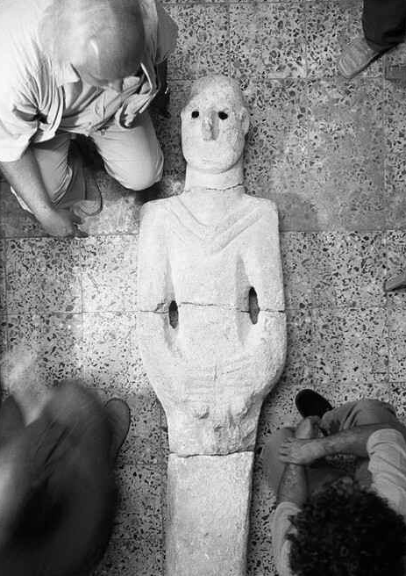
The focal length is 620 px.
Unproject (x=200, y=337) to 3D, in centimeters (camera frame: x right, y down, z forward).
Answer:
(-1, 22, 269)

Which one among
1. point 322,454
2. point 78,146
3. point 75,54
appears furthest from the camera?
point 78,146

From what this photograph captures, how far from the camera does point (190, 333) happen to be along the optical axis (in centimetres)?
270

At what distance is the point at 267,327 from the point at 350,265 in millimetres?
542

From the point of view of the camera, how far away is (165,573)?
114 inches

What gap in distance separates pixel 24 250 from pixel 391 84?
75.6 inches

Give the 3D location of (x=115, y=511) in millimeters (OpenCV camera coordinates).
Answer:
(-387, 987, 2733)

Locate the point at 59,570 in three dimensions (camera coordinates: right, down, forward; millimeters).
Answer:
(-554, 1087, 2387)

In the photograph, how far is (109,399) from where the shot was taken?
2929mm

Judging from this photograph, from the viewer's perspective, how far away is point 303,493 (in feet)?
7.97

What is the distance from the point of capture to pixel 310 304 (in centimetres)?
291

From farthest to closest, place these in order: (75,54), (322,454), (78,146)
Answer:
(78,146)
(322,454)
(75,54)

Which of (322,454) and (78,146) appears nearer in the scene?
(322,454)

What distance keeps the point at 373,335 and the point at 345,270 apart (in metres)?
0.33

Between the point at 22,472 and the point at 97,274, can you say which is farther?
the point at 97,274

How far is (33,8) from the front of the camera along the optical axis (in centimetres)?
209

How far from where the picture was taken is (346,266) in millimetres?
2911

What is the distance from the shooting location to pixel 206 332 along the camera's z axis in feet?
8.82

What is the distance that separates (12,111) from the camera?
2.23 meters

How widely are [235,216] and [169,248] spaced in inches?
12.7

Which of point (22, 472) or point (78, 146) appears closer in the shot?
point (22, 472)

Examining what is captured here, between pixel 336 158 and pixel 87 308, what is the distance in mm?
1383

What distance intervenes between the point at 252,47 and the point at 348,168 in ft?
2.39
